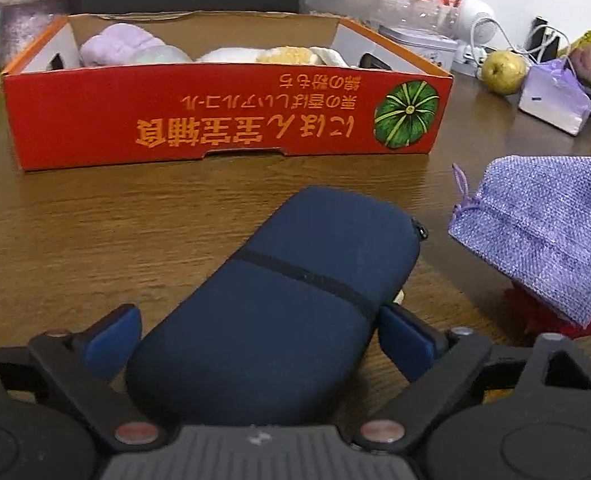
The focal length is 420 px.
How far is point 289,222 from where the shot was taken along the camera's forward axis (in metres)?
0.17

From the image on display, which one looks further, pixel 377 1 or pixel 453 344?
pixel 377 1

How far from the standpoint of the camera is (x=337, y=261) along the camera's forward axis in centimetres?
15.7

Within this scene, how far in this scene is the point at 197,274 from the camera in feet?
0.65

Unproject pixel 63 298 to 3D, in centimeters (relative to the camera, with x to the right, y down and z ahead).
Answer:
(-10.7, 2.9, 17.3)

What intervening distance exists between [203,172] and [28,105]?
12.6 cm

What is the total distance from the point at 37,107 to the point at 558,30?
3.167ft

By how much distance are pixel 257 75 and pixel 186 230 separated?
0.356ft

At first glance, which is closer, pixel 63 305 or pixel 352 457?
pixel 352 457

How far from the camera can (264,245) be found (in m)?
0.16

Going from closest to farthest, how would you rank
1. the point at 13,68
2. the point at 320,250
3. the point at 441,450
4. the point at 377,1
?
the point at 441,450, the point at 320,250, the point at 13,68, the point at 377,1

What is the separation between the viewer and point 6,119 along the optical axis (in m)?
0.30

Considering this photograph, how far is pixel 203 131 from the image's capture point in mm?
267

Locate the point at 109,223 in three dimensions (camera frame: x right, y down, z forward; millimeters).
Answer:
(-104, -8, 218)

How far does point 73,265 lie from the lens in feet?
0.62

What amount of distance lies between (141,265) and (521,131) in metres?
0.46

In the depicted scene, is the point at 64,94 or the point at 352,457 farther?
the point at 64,94

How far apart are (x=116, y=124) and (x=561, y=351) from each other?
259 millimetres

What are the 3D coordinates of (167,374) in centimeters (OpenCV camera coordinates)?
(-3.8, 4.2, 12.0)

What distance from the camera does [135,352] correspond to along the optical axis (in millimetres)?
128

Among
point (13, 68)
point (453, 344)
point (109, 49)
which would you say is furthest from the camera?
point (109, 49)

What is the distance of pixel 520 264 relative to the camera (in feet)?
0.60

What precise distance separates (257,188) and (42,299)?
0.485ft
